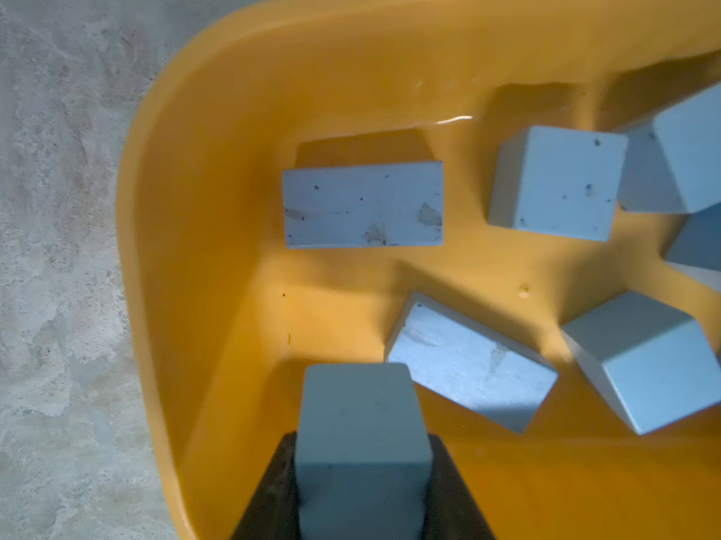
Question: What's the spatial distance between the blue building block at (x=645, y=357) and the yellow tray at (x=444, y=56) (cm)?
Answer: about 10.8 cm

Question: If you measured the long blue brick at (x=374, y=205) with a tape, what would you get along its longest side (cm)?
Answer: about 6.0 cm

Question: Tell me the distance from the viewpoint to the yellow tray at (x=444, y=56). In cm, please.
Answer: about 9.2 cm

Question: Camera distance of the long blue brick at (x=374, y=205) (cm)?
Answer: about 12.6 cm

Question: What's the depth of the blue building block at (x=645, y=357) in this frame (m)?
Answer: about 0.109 m

